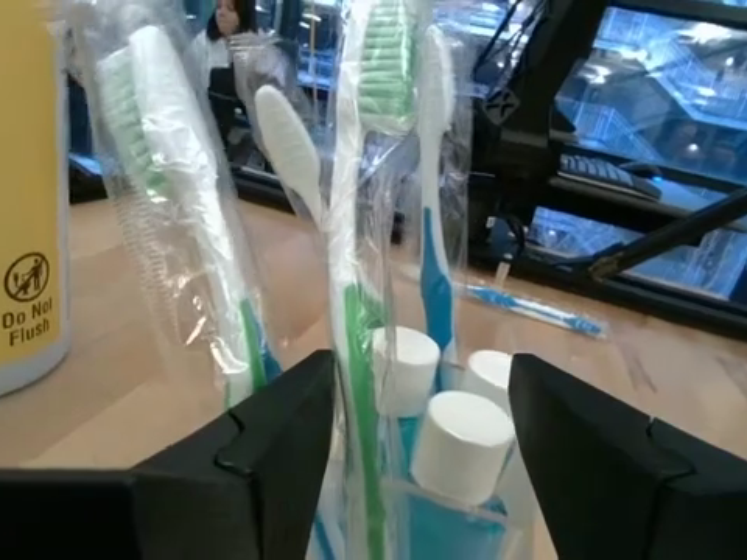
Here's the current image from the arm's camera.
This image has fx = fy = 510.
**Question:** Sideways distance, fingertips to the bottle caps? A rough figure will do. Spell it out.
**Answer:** Right one centimetre.

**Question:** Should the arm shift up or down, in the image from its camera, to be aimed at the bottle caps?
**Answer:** Down.

